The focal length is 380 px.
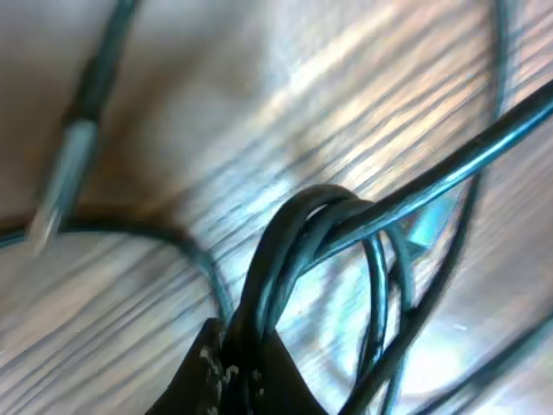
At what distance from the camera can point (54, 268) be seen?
4.31 inches

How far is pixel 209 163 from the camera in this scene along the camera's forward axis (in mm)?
113

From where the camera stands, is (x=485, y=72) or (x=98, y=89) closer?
(x=98, y=89)

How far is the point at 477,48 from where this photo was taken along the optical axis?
0.127 metres

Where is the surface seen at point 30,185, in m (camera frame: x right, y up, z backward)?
(-0.069, 0.006, -0.098)

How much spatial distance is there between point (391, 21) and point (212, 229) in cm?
8.4

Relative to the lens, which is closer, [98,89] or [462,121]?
[98,89]

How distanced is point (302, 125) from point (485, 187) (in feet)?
0.273

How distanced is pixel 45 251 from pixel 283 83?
3.44 inches

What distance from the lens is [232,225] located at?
0.123 m

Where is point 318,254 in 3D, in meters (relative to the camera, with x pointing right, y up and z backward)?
(0.011, -0.012, -0.098)

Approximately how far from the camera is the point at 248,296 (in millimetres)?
89

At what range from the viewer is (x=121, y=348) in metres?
0.128

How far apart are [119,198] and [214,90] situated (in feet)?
0.139

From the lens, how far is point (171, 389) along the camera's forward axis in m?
0.060

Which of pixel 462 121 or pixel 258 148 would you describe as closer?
pixel 258 148

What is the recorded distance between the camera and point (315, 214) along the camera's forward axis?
98 millimetres

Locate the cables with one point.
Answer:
[315,231]
